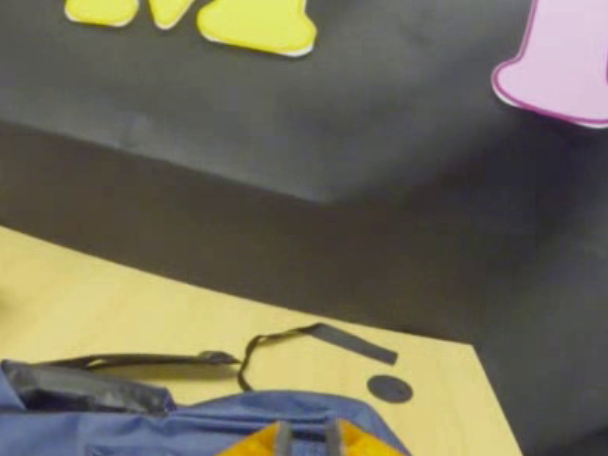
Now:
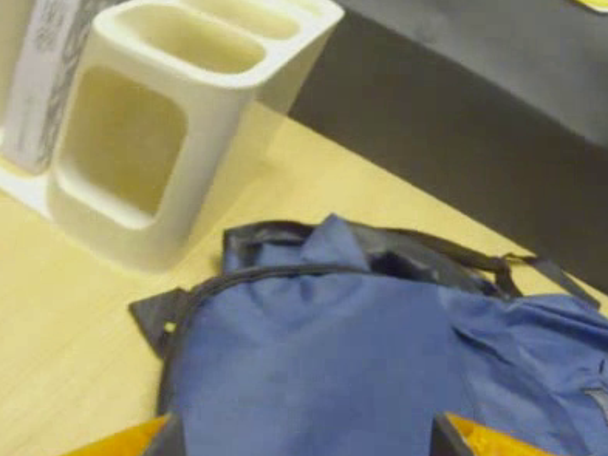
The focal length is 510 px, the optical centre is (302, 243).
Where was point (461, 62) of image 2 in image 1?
[169, 154]
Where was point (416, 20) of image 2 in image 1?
[121, 123]
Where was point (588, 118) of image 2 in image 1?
[307, 177]
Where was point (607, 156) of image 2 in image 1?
[346, 207]
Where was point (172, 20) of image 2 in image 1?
out of view
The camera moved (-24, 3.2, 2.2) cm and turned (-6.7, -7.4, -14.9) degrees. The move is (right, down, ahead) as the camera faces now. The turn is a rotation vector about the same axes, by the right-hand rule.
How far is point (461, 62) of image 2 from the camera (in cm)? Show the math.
Same point in image 1: (169, 154)
Lens distortion: too large to triangulate
Depth ≈ 57.9 cm
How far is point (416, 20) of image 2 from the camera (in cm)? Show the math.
Same point in image 1: (121, 123)
Lens distortion: too large to triangulate
Depth ≈ 58.3 cm
